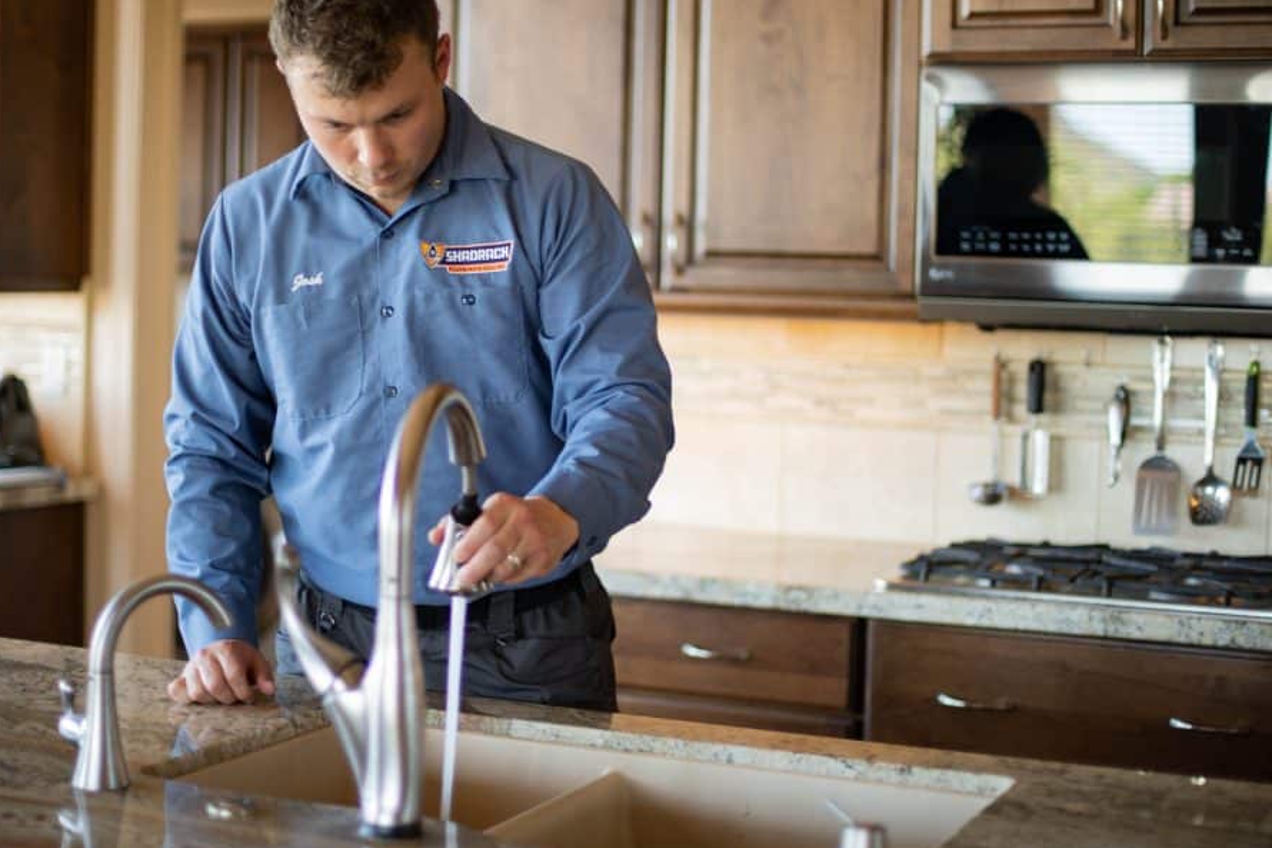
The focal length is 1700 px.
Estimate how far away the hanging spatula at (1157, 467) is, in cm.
326.2
